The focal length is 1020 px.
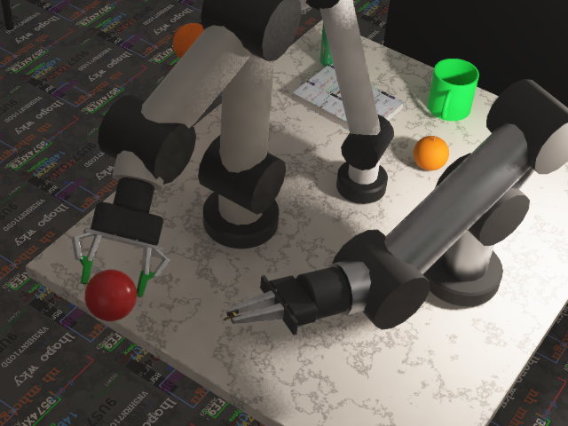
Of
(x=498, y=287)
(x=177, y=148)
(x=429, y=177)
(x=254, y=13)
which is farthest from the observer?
(x=429, y=177)

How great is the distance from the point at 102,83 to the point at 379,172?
1.764 meters

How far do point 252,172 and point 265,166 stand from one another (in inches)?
0.96

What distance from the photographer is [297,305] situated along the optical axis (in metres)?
1.433

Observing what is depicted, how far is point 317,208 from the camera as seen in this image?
6.096 feet

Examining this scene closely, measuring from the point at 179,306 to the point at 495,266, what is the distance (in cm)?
54.0

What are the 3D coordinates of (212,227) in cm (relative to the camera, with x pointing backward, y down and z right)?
(-176.6, 2.5, -12.4)

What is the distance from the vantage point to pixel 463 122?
2051mm

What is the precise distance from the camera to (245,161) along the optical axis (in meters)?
1.667

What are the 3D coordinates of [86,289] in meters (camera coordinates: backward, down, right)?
(-1.505, 0.114, -0.293)

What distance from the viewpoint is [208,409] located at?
2.542 metres

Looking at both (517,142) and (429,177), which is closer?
(517,142)

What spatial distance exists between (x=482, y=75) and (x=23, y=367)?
1.383 metres

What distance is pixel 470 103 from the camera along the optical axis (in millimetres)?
2040

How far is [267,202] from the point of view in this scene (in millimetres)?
1740

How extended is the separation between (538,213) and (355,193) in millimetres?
343

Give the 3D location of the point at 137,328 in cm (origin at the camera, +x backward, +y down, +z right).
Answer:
(-164.4, 18.7, -23.8)

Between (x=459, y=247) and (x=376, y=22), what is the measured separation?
2228mm

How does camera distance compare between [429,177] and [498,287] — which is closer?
[498,287]

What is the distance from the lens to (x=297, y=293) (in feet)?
4.776

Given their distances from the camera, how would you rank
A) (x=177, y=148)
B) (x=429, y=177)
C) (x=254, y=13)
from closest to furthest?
(x=254, y=13) → (x=177, y=148) → (x=429, y=177)

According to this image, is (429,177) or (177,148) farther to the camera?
(429,177)

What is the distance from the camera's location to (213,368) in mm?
1597
